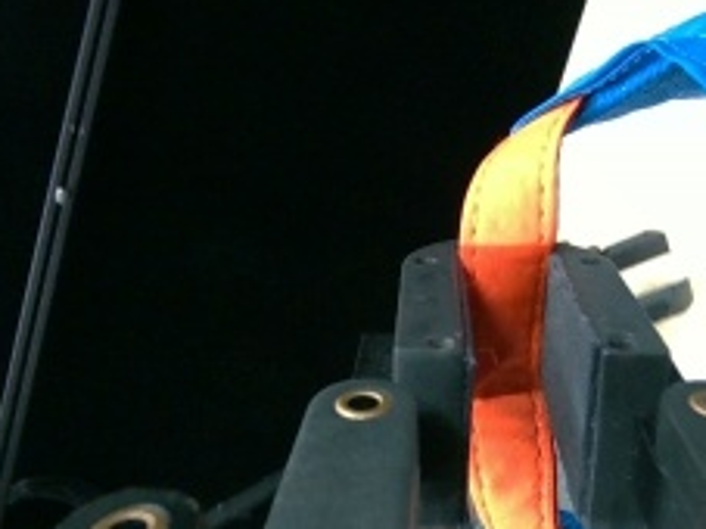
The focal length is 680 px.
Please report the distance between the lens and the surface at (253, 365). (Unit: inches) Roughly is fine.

The depth is 51 inches.

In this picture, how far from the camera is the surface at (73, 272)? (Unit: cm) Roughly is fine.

It's about 114 centimeters away.

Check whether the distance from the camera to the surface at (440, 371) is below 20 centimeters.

Yes

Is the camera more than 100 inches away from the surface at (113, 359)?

No

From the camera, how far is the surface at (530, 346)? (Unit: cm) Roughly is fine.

The surface at (530, 346) sits about 11 centimeters away.

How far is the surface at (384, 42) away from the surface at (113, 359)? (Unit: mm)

They're about 721 millimeters apart.

